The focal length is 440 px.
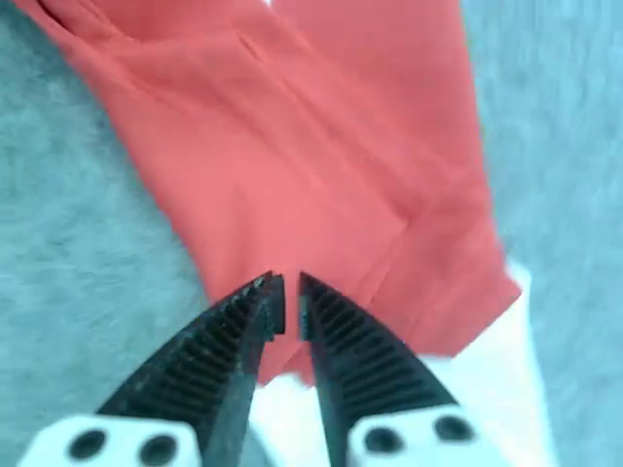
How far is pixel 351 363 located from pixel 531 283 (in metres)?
0.182

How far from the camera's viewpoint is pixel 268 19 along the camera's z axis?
151mm

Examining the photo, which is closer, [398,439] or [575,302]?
[398,439]

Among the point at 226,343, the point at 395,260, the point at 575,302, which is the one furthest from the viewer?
the point at 575,302

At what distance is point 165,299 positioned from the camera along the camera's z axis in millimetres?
187

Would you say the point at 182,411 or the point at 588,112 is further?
the point at 588,112

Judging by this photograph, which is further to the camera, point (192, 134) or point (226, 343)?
point (192, 134)

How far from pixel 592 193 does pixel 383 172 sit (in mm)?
132

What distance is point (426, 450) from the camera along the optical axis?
7.2 cm

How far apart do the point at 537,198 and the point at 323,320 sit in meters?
0.158

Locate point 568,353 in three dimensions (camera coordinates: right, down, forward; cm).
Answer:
(15.9, 7.6, 27.0)

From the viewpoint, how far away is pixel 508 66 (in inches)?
7.50

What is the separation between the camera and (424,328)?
181 millimetres

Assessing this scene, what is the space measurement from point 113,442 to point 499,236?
20.0cm

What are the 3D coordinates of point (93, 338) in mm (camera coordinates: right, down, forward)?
(-89, 46, 185)

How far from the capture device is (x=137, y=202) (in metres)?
0.170

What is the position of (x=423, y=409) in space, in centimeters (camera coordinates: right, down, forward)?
(2.2, 3.4, 8.3)

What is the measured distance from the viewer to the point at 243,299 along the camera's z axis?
0.124 metres

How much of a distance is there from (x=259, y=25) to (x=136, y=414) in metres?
0.125

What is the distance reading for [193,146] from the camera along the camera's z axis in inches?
6.07

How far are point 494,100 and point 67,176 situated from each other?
0.176 metres

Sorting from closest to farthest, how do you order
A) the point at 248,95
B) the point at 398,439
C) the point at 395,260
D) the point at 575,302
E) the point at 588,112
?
the point at 398,439 → the point at 248,95 → the point at 395,260 → the point at 588,112 → the point at 575,302

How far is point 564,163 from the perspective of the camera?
0.218 metres
